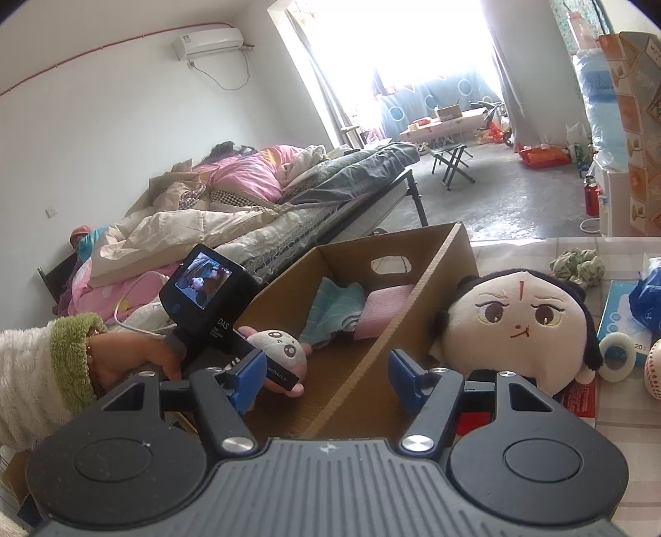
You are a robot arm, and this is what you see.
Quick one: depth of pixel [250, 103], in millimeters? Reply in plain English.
The depth is 2832mm.
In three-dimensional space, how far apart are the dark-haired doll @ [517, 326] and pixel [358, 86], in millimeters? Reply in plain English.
Approximately 3812mm.
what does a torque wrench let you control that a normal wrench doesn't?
How tightly a fastener is turned
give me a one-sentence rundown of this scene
A gripper faces an open cardboard box with folded cloths in it, with a plush doll beside it, a hand holding a small camera device on the left, and a messy bed and bright window behind.
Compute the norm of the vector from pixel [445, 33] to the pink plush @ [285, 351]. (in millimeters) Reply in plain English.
I'd say 3778mm.
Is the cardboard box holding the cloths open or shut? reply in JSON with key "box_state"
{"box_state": "open"}
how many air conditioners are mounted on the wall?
There is one air conditioner on the wall.
